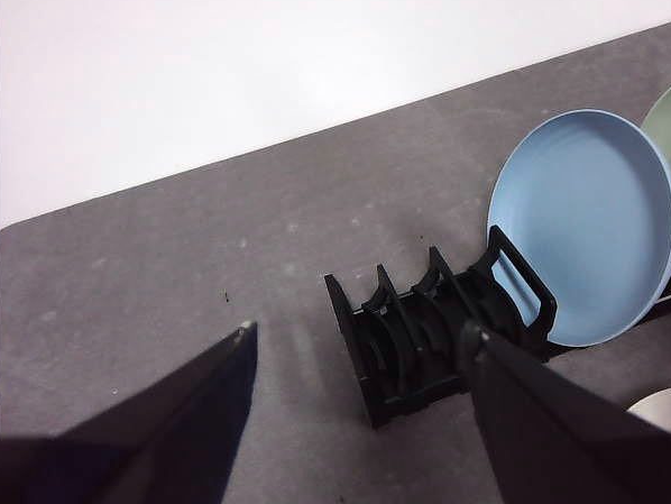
Which horizontal direction should the light blue plate located at 585,198 be moved so that it is in the centre of the image, not off to one side?

left

Which is it in the photo: is the light blue plate located at 585,198 to the left or to the right of the black plate rack located at 386,358?

right

When the black plate rack located at 386,358 is moved to the light blue plate located at 585,198, is the motion up or down in the image?

up

Is a 18 centimeters forward movement of the gripper going to undershoot the light blue plate located at 585,198 with the fingertips? Reply YES or NO.

YES

